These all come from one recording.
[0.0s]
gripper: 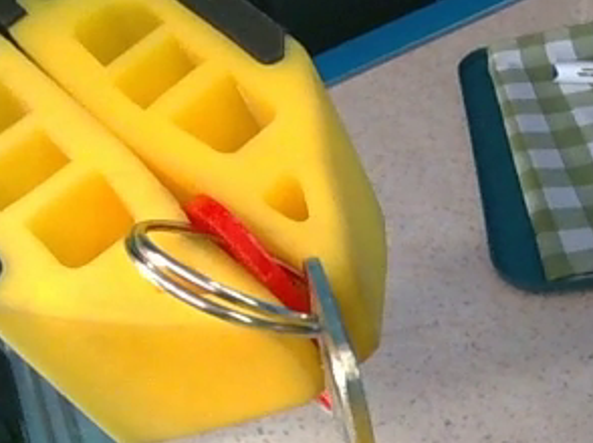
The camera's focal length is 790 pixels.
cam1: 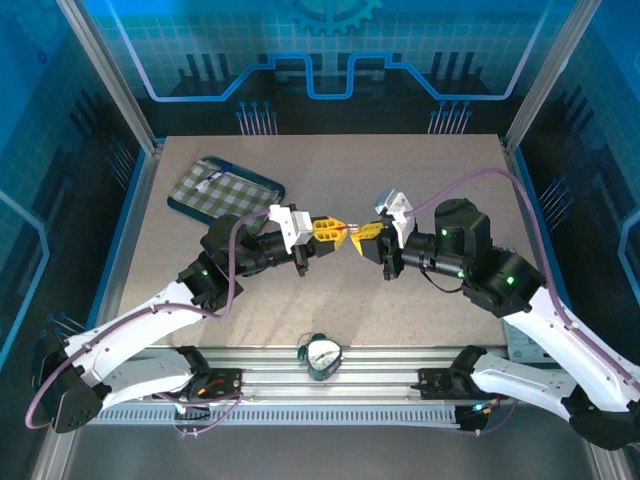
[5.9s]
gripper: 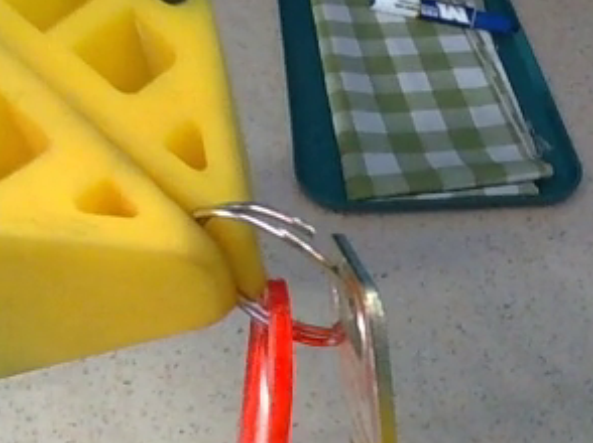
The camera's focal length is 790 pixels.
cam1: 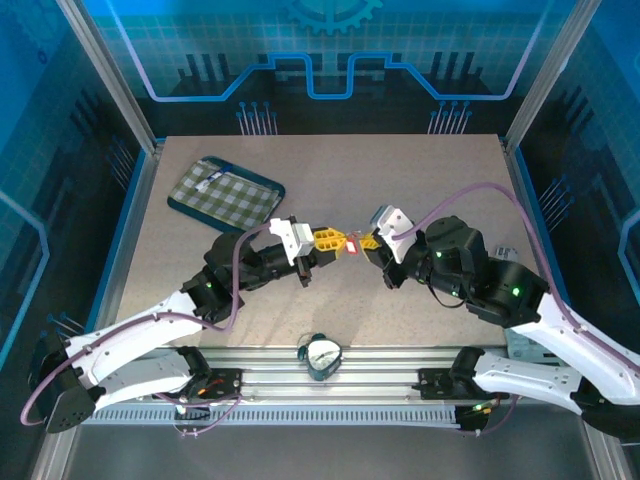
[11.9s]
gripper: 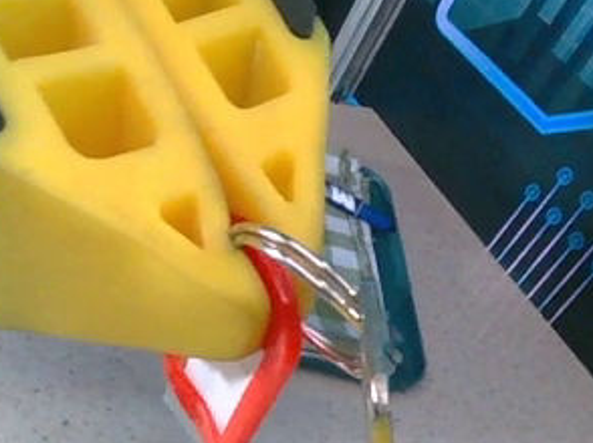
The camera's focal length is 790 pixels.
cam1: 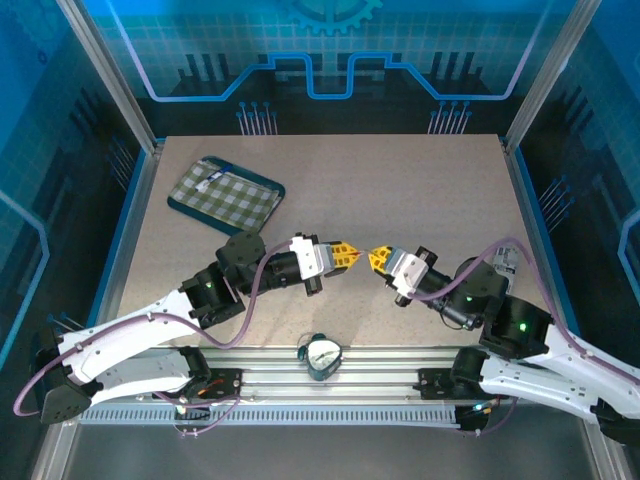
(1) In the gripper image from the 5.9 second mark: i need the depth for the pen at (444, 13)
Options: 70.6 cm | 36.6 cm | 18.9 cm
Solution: 70.6 cm
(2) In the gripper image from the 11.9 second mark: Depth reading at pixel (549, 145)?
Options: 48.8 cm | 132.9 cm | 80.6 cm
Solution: 80.6 cm
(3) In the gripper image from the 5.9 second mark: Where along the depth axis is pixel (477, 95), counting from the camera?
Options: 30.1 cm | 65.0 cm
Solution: 65.0 cm
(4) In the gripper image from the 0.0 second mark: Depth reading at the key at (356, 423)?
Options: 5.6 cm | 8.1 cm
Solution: 8.1 cm
